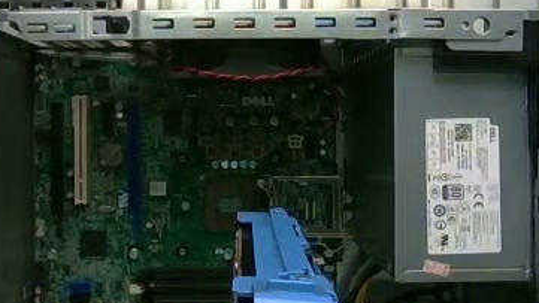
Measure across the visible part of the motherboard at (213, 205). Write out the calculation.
Physical span ~ 24.2 cm
Edge pixels: (36, 205), (342, 205)
Span in the image = 342 - 36 = 306 px
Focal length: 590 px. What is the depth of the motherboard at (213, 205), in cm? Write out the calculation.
Distance = focal length * physical span / span in the image = 590 * 24.2 / 306 = 46.7 cm
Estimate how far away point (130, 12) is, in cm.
31.9
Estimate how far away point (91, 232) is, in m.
0.469
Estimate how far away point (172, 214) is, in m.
0.472
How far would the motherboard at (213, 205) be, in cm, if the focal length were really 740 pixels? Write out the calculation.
Distance = focal length * physical span / span in the image = 740 * 24.2 / 306 = 58.5 cm
